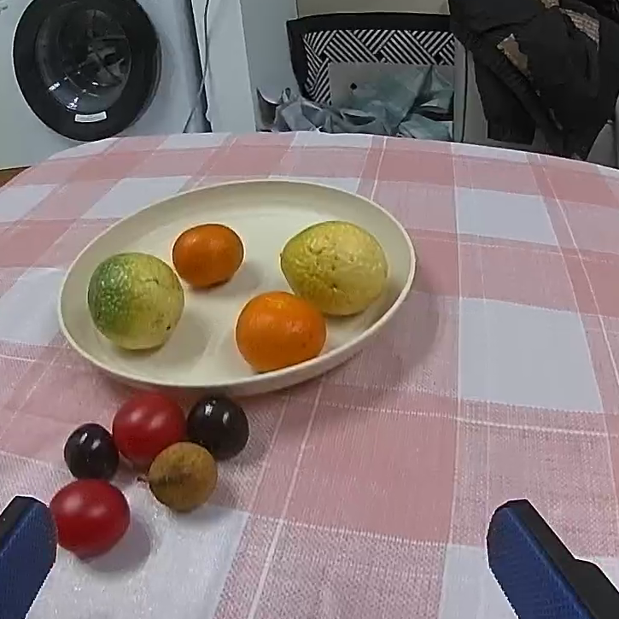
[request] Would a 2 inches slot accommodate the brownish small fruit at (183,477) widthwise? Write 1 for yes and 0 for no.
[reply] 1
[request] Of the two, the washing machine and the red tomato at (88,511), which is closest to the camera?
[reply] the red tomato
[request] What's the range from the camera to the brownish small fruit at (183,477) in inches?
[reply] about 7.3 inches
